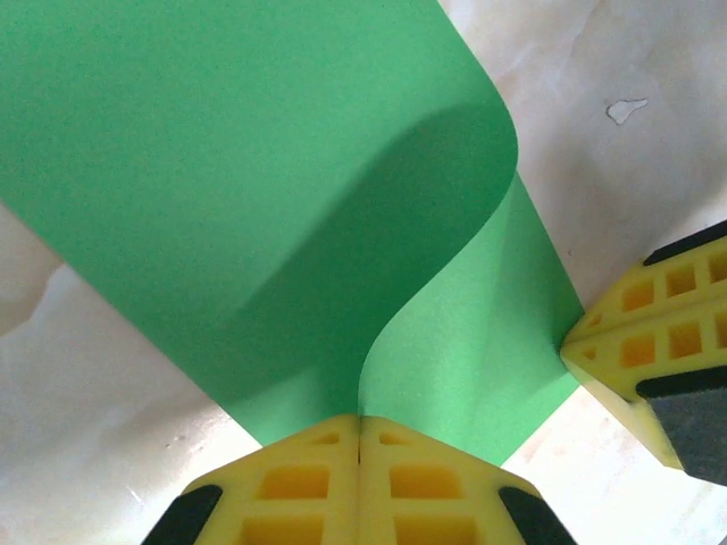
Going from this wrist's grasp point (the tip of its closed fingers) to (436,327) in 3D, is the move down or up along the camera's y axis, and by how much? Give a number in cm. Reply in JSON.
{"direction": "up", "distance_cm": 2.0}

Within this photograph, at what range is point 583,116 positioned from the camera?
126 mm

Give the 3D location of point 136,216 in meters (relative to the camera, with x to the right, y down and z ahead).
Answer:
(-0.044, -0.012, 0.090)

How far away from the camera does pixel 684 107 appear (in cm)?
14.1

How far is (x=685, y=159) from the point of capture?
0.479ft

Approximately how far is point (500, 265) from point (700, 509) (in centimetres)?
16.9

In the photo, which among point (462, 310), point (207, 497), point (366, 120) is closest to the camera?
point (207, 497)

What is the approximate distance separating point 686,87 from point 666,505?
6.47 inches

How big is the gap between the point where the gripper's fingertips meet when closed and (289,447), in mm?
22

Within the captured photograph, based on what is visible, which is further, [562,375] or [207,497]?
[562,375]

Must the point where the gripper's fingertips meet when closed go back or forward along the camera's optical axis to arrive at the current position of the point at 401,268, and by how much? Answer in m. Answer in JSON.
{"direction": "forward", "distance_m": 0.021}

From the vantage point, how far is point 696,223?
6.09 inches

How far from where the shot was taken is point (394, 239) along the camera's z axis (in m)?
0.112

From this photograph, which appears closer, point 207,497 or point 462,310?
point 207,497

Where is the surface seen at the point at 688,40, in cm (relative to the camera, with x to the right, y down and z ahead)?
(10.2, -7.2, 13.5)

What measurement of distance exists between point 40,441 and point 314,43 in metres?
0.102

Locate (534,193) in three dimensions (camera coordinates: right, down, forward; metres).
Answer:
(0.050, -0.023, 0.126)

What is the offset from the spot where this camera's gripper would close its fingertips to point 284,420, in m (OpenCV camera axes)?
(-0.019, 0.002, 0.018)

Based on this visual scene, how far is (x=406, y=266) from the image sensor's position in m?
0.115

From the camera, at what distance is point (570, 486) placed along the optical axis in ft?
0.523

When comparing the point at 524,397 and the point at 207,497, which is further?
the point at 524,397

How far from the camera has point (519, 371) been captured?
0.137 meters

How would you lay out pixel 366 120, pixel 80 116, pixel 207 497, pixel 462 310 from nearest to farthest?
1. pixel 207 497
2. pixel 80 116
3. pixel 366 120
4. pixel 462 310

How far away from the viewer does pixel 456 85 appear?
0.110 meters

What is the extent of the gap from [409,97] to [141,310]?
0.254 feet

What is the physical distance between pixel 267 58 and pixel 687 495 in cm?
23.4

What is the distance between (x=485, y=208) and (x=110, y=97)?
0.091 metres
